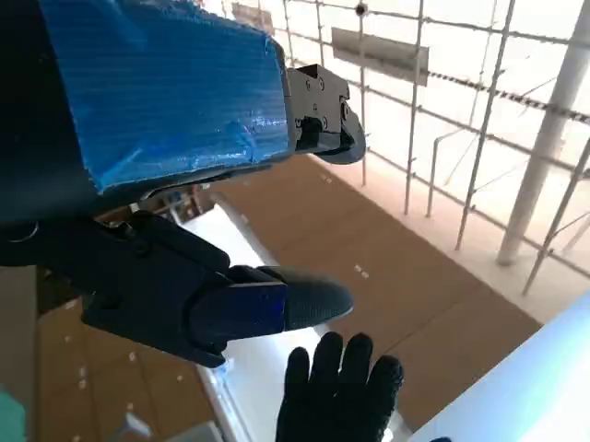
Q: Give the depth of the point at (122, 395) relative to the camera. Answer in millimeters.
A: 1828 mm
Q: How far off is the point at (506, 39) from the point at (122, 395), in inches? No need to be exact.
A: 117 in
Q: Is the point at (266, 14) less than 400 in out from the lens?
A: yes
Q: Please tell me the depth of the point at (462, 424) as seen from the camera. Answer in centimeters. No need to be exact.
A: 92 cm
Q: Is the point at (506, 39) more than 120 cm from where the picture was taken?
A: yes
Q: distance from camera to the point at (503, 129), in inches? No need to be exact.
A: 97 in
